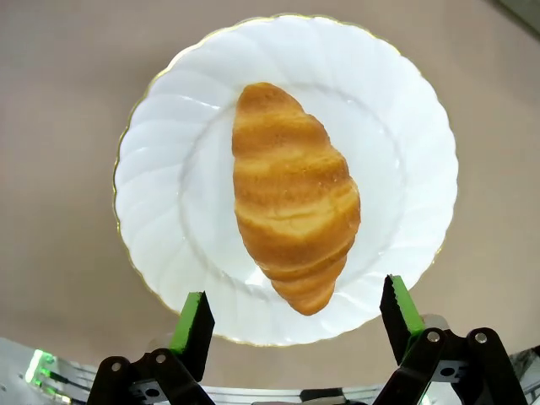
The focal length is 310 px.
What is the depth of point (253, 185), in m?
0.148
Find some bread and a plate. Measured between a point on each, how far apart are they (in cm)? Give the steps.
Bread: pixel (291, 197), depth ~ 14.5 cm
Plate: pixel (161, 194), depth ~ 17.2 cm
Gap in the image plane ~ 7.4 cm
Depth gap = 17.2 - 14.5 = 2.7 cm
Total distance = sqrt(gap in the image plane**2 + depth gap**2) = sqrt(7.4**2 + 2.7**2) = 7.9 cm
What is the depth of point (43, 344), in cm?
23.3
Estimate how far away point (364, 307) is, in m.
0.222
